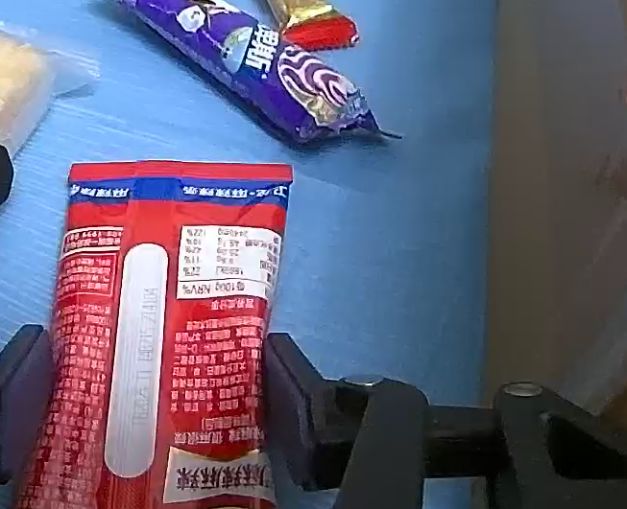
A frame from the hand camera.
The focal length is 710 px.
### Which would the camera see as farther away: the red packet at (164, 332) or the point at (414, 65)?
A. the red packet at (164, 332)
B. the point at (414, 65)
B.

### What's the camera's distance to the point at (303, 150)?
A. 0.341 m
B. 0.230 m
B.

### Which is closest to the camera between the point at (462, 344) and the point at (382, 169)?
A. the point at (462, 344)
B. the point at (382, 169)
A.

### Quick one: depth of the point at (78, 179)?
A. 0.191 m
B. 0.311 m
A.

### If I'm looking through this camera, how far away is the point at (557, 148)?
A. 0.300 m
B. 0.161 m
B.

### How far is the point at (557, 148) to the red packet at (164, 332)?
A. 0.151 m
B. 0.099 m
B.

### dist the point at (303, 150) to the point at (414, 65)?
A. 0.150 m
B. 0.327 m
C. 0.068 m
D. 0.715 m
C.

